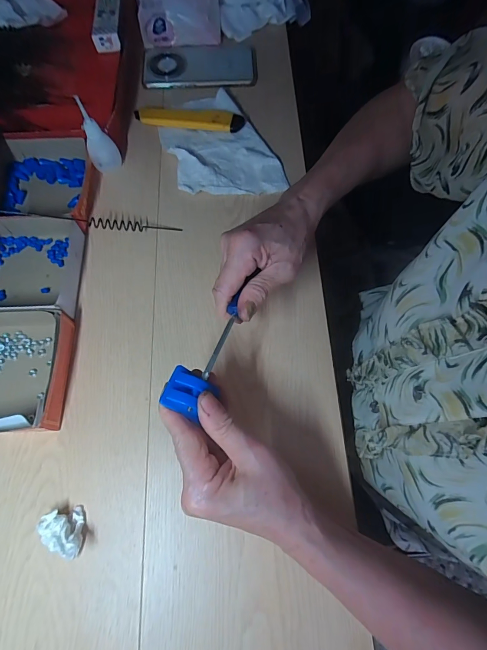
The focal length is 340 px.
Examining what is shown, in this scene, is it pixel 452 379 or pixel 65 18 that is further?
pixel 65 18

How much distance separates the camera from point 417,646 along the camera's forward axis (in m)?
0.23

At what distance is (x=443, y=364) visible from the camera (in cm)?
25.1

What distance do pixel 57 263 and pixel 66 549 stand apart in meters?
0.30

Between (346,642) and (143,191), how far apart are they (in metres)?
0.51

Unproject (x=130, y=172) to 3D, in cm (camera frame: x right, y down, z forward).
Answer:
(-14.8, -19.9, 46.2)

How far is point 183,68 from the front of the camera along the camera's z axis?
52.0cm

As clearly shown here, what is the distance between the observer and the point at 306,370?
369mm

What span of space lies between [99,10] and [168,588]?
29.40 inches

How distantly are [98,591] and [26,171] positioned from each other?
486 millimetres

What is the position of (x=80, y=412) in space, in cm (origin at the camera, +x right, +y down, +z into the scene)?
(-16.5, 9.0, 35.1)

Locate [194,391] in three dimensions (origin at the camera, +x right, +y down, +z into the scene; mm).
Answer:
(-39, 54, 274)

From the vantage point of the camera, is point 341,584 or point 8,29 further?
point 8,29

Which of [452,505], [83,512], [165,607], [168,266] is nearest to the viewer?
[452,505]

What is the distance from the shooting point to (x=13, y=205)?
449mm

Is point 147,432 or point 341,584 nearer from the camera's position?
point 341,584

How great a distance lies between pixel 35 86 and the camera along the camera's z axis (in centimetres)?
51.2

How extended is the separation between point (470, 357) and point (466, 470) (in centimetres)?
7.6

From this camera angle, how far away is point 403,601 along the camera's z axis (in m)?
0.24

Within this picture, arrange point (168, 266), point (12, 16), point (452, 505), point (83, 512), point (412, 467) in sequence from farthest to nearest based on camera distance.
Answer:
point (12, 16)
point (168, 266)
point (83, 512)
point (412, 467)
point (452, 505)

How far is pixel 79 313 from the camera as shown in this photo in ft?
1.30

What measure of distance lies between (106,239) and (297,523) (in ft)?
1.15

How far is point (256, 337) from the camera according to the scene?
1.245 ft
